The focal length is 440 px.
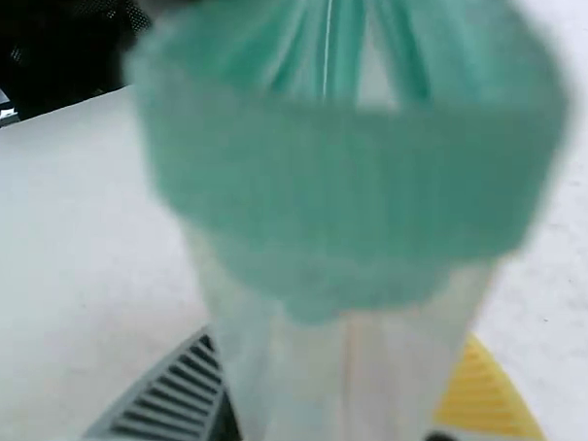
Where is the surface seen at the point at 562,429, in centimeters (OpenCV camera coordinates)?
(12.7, 9.9, 20.7)

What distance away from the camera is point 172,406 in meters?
0.12

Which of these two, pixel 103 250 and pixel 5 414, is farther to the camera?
pixel 103 250

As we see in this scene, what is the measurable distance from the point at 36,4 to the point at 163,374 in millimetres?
512

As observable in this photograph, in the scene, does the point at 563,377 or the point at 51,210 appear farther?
the point at 51,210

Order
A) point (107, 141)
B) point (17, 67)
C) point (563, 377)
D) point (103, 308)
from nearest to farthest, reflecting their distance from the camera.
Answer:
point (563, 377)
point (103, 308)
point (107, 141)
point (17, 67)

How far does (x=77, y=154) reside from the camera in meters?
0.38

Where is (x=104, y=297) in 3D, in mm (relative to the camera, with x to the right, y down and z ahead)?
(-122, 50, 283)

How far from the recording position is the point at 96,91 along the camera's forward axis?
0.58 meters

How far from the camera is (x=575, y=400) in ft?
0.71

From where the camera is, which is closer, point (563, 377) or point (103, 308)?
point (563, 377)

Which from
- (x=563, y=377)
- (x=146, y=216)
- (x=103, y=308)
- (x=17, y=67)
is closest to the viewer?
(x=563, y=377)

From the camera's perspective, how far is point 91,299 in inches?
11.13

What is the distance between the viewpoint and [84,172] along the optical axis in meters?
0.37

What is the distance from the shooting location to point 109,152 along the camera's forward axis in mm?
384

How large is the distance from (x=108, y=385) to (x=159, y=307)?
5.2 cm

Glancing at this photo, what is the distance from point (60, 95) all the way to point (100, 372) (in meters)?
0.47

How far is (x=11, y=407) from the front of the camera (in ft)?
0.78

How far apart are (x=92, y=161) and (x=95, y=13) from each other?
0.24 metres

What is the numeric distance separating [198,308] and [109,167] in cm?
17.0

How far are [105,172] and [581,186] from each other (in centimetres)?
36.4

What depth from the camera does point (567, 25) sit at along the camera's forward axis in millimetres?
468

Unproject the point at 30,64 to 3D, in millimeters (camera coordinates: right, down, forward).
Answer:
(-325, -192, 542)
